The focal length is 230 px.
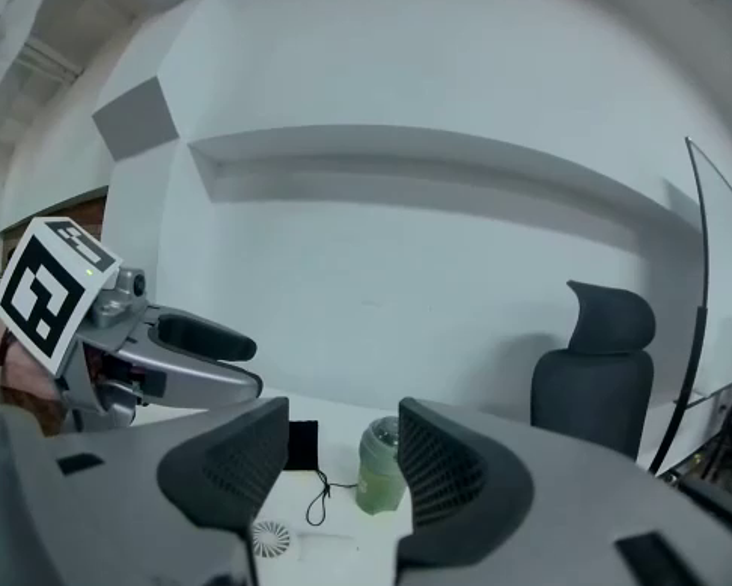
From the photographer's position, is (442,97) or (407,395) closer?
(442,97)

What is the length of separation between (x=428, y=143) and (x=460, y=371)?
64.6cm

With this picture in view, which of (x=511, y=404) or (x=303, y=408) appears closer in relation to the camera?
(x=303, y=408)

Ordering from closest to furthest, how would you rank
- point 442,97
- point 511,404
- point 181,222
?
point 442,97 → point 181,222 → point 511,404

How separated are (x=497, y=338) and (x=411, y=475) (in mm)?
673

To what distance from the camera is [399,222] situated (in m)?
0.634

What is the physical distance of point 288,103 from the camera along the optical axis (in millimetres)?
469

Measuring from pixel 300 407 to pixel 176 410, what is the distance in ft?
1.013

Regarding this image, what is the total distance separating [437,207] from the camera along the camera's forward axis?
0.625m

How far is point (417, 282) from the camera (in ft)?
2.103

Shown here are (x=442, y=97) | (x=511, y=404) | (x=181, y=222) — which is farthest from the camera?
(x=511, y=404)

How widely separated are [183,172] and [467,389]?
3.581 feet

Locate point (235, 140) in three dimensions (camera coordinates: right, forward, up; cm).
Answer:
(-36.8, 51.7, 44.0)

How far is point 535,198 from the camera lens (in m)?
0.606

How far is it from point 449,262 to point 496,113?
42.2 cm

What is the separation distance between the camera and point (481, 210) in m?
0.619

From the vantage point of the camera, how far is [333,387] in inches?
26.19

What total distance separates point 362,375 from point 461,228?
1.720ft

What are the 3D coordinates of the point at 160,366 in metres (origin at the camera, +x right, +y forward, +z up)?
(-0.116, 0.097, -0.043)

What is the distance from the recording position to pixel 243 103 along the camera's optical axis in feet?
1.553

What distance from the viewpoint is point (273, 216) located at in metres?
0.651

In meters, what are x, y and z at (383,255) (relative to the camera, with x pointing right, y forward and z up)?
(0.050, 0.642, 0.107)
